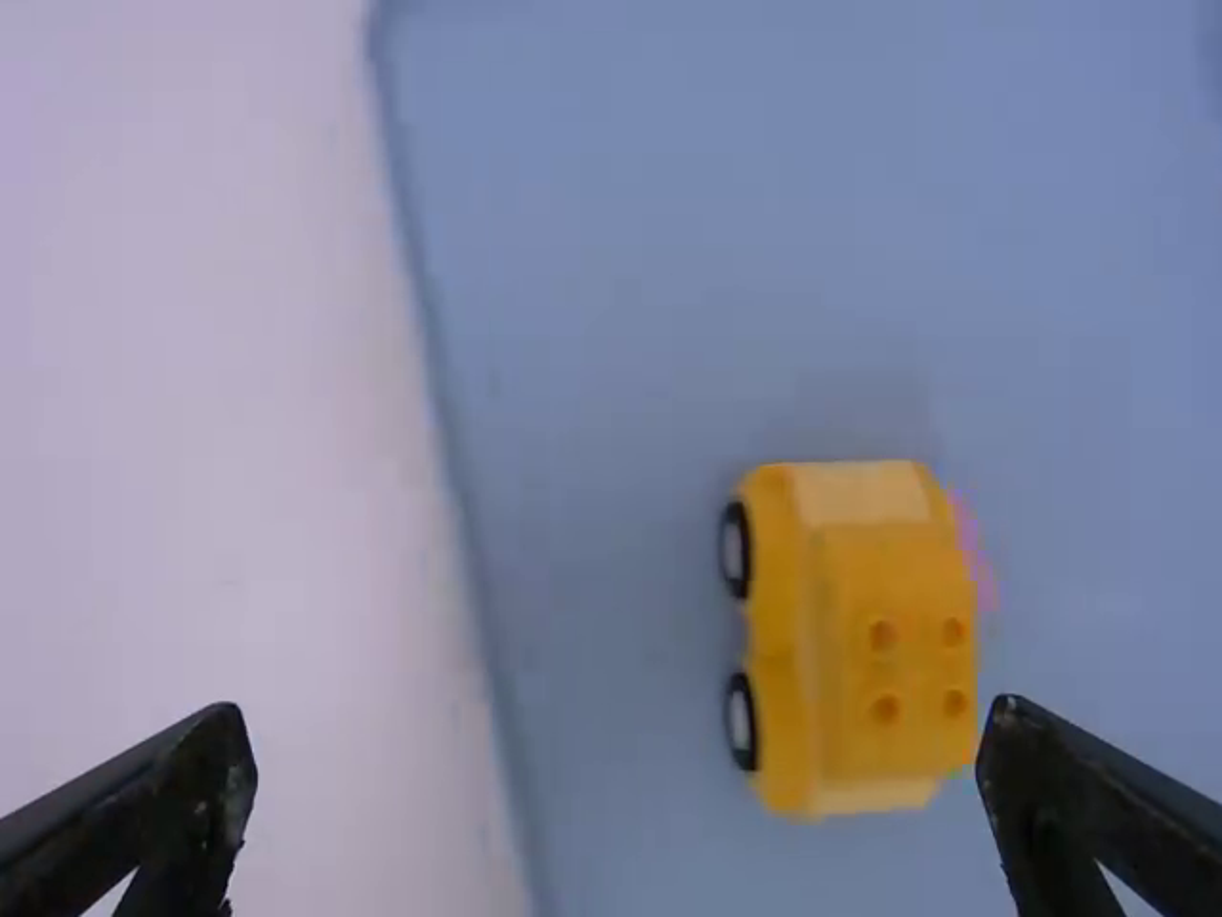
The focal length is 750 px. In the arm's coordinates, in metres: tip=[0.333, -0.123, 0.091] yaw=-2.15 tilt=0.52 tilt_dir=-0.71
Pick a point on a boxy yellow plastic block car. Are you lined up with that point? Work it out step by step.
Boxy yellow plastic block car: pixel (850, 702)
Spot straight below the gripper: (590, 611)
Error right in the image ≈ 0.058 m
Error up in the image ≈ -0.014 m
Image right, in the arm's axes = (cos(yaw), sin(yaw)) = (cos(-2.15), sin(-2.15)) = (-0.547, -0.837)
Image up, in the arm's axes = (-sin(yaw), cos(yaw)) = (0.837, -0.547)
Move = error right × image right + error up × image up = 0.058 × (-0.547, -0.837) + (-0.014) × (0.837, -0.547) = (-0.043, -0.041) m
New position = tip + move = (0.333, -0.123) + (-0.043, -0.041) = (0.290, -0.164) m
Distance to move = √((-0.043)² + (-0.041)²) = 0.059 m
Lined up (within 0.02 m)? 0.059 ≥ 0.02, so no
